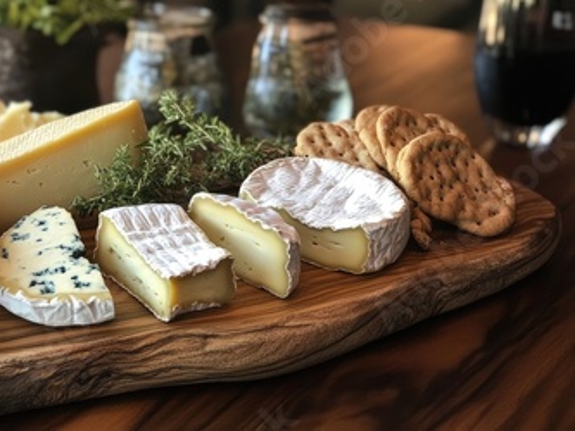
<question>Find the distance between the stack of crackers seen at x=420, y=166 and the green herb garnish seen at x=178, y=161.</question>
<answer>Estimated: 0.151 m.</answer>
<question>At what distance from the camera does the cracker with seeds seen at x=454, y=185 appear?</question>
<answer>Its depth is about 1.106 m.</answer>
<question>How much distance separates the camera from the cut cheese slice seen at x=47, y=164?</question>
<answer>Roughly 1.111 m from the viewpoint.</answer>
